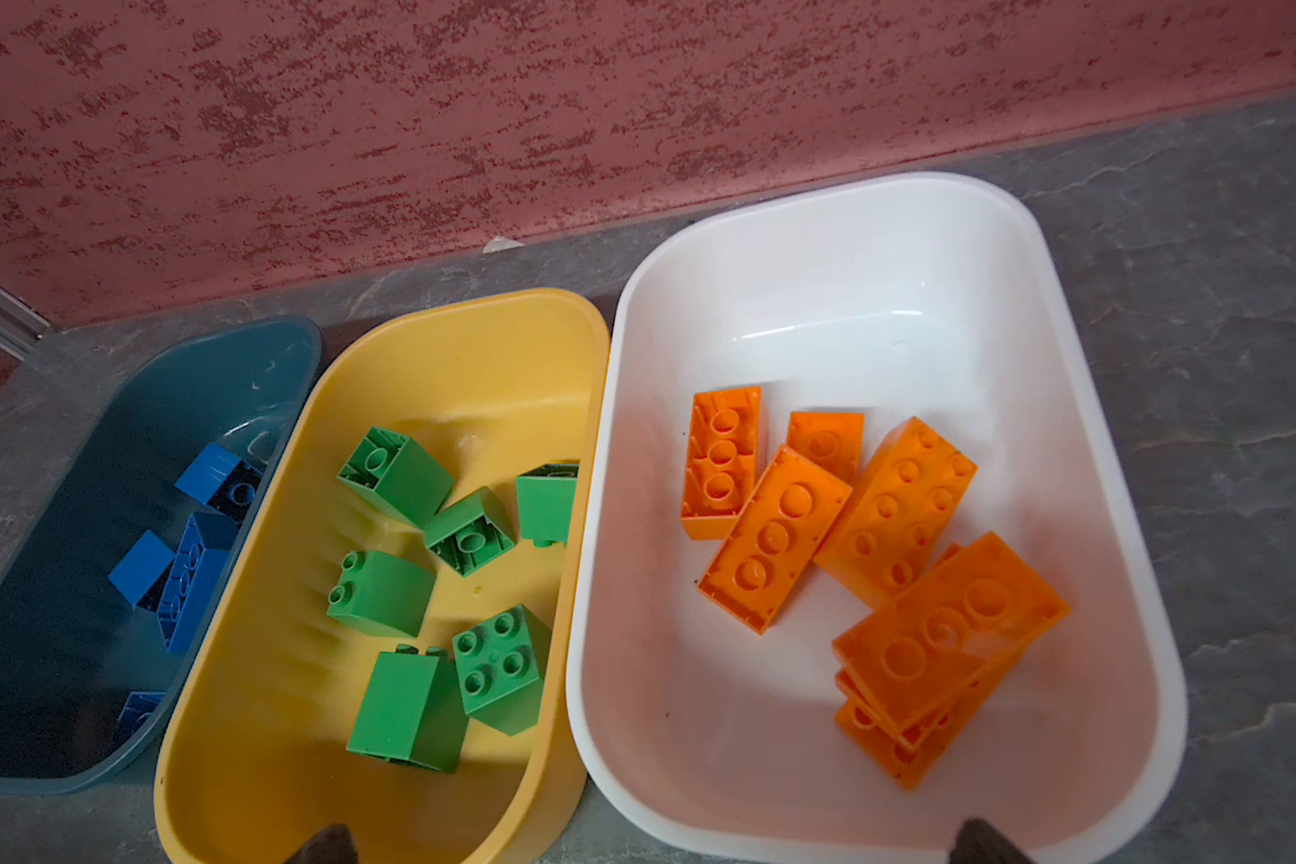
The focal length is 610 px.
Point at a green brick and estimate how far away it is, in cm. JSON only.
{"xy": [502, 648], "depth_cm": 23.5}
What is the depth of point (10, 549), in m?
0.451
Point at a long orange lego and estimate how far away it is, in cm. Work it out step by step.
Location: (794, 505)
Opposite edges: (730, 612), (817, 465)
Span in pixels = sqrt((817 - 730)^2 + (612 - 465)^2) = 171 px
Actual span ≈ 6.4 cm
Depth = focal length * actual span / span in pixels = 610 * 6.4 / 171 = 22.8 cm
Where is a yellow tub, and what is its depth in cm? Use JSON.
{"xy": [484, 374], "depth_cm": 33.6}
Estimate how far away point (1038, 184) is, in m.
0.314
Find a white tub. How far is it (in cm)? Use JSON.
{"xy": [879, 300], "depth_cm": 29.0}
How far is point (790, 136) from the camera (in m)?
0.376
